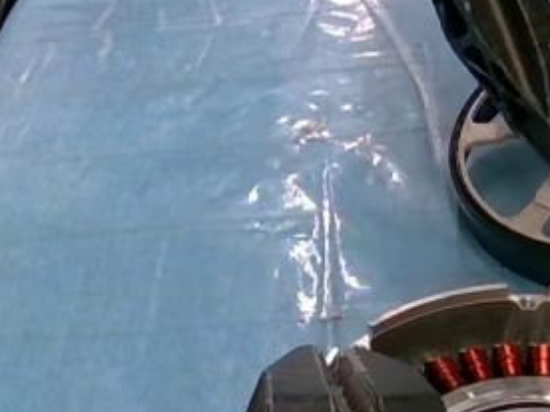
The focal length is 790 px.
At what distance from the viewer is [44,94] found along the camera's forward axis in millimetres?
286

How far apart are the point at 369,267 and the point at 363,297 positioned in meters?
0.01

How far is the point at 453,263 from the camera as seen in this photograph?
0.21 m

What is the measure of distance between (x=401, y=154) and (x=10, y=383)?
0.432 feet

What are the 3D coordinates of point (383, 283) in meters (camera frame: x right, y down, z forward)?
(0.028, 0.021, 0.203)

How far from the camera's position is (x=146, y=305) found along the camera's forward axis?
0.666 feet

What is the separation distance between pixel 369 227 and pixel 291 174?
0.03 m

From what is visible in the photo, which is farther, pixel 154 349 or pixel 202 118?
pixel 202 118

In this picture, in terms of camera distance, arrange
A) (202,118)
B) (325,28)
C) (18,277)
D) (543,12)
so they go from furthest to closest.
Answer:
(325,28) > (202,118) > (18,277) > (543,12)

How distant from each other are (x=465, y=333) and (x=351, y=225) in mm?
70

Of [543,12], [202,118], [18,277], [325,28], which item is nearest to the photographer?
[543,12]

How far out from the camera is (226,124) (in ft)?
0.86

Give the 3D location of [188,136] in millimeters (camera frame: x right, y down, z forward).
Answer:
(-28, -22, 258)

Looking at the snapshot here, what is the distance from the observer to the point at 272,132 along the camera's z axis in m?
0.26

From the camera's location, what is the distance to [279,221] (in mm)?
224

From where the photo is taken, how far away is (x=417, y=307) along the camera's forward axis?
0.15 meters

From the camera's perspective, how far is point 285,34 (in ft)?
0.99

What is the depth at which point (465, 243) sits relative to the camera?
0.693 feet

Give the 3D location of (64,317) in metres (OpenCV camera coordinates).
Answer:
(-0.055, 0.030, 0.203)

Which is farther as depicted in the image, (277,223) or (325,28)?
(325,28)

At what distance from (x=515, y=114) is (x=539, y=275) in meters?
0.04

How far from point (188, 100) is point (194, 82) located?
0.42 inches

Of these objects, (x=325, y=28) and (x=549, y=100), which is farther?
(x=325, y=28)
